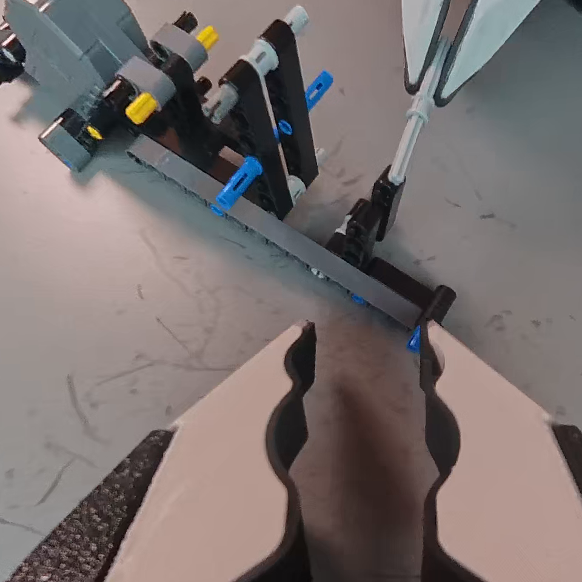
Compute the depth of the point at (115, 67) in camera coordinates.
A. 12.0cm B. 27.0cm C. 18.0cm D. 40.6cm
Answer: C
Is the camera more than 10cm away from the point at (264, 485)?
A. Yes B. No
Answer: B
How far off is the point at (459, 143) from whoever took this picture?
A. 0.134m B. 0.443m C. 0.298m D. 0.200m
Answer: D
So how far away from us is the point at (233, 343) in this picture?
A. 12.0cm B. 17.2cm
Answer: B
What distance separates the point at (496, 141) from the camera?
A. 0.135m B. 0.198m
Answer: B
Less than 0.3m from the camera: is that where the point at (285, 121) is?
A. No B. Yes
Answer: B
